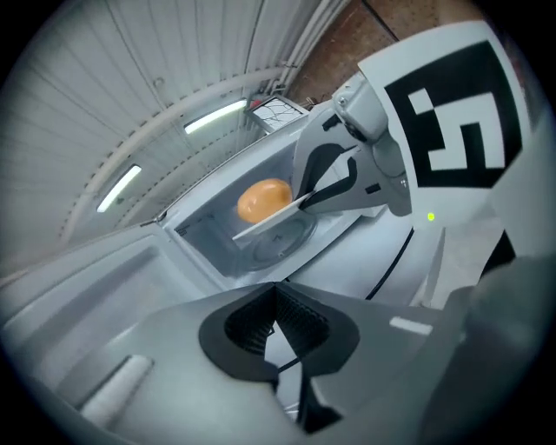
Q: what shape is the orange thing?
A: It's rounded, roughly an oval.
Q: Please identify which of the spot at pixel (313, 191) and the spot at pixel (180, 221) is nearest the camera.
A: the spot at pixel (313, 191)
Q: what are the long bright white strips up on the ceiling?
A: They're ceiling light fixtures, switched on.
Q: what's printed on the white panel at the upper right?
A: It has a black and white square fiducial-style marker on it.
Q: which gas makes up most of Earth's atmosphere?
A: nitrogen
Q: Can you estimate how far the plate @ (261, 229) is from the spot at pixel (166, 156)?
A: approximately 325.2 cm
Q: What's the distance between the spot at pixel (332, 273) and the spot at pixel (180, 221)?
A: approximately 28.7 cm
